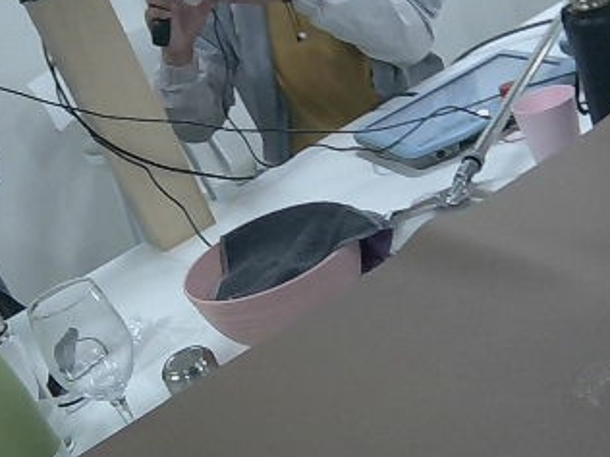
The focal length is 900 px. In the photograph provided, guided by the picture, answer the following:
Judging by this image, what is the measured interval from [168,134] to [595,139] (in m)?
0.653

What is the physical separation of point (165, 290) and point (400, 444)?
2.169ft

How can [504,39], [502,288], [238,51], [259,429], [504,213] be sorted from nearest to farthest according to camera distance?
[259,429] < [502,288] < [504,213] < [504,39] < [238,51]

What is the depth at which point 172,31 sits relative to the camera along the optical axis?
1409mm

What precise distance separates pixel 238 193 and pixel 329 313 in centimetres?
71.3

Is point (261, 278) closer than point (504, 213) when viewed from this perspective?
No

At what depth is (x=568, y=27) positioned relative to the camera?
3.206 feet

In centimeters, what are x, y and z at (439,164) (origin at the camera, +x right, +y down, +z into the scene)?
(18.2, -8.6, 122.5)

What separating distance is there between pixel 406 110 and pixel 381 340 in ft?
2.501

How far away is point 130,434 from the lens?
0.700 meters

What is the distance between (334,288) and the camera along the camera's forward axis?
0.868m

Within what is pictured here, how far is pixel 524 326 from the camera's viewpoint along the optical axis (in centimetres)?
63.3

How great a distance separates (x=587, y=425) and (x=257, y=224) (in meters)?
0.558

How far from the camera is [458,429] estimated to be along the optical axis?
1.839 feet

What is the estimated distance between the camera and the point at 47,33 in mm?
1235

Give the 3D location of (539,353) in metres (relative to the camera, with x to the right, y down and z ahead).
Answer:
(0.157, 0.084, 0.599)

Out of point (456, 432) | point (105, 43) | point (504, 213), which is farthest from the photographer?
point (105, 43)

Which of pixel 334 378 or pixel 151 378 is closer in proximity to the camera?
pixel 334 378

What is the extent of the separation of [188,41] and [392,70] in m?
0.421

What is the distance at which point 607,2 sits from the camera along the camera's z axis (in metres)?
0.937

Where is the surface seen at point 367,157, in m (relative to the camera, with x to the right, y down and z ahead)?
(0.095, -0.108, 1.368)

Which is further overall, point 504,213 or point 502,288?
point 504,213

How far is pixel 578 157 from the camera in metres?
0.844
